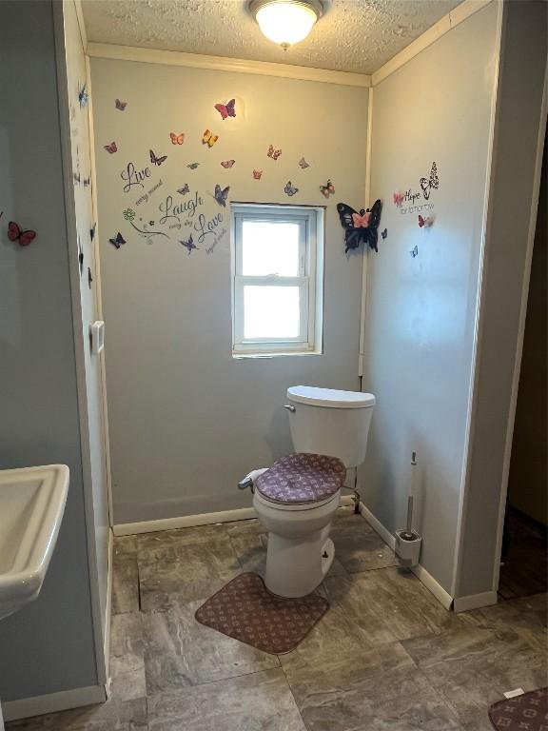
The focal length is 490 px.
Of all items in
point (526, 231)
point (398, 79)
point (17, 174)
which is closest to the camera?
point (17, 174)

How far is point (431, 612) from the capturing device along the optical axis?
2004mm

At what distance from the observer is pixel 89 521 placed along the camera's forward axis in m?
1.53

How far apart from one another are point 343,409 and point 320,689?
1101mm

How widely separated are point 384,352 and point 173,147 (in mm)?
1433

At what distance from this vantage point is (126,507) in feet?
8.33

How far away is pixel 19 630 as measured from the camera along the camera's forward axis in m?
1.49

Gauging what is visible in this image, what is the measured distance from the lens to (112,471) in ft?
8.13

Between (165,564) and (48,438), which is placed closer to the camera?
(48,438)

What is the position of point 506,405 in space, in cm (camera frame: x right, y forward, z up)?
(91, 191, -16)

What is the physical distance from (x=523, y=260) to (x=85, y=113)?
6.03 ft

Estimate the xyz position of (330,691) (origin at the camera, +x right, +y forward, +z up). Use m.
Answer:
(0.19, 1.62, -1.08)

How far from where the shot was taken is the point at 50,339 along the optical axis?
4.62 ft

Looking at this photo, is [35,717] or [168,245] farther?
[168,245]

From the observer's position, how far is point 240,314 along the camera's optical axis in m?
2.66

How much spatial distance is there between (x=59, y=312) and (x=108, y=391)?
1.05m

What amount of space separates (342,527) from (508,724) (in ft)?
4.05

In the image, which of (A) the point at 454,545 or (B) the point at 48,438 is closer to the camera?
(B) the point at 48,438

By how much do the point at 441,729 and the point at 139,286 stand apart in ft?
6.83

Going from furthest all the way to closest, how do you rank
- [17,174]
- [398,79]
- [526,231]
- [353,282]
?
1. [353,282]
2. [398,79]
3. [526,231]
4. [17,174]

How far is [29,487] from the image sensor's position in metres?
1.32

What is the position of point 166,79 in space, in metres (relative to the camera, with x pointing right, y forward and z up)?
(-0.50, 2.24, 1.31)

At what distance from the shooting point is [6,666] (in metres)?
1.50
